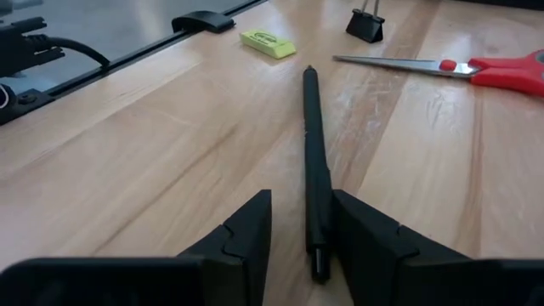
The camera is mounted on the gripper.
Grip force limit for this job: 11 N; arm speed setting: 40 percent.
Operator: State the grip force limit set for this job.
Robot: The grip force limit is 11 N.
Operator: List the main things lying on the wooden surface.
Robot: Scissors, binder clip, black pen-like stick, small yellow-green item
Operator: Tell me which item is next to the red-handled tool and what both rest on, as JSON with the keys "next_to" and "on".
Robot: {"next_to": "black binder clip", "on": "wooden table"}
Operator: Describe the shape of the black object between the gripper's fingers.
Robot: It is long, thin and straight, with a narrow tip at the far end.
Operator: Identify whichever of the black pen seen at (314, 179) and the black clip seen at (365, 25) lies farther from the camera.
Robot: black clip
